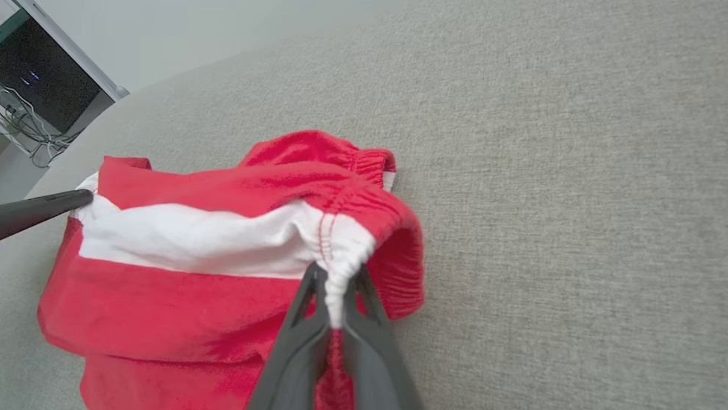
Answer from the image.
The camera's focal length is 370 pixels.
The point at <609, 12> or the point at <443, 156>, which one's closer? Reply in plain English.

The point at <443, 156> is in front.

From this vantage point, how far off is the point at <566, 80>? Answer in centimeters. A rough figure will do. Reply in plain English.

21 cm or so.

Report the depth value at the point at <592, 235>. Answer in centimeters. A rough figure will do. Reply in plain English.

That's 15 cm.

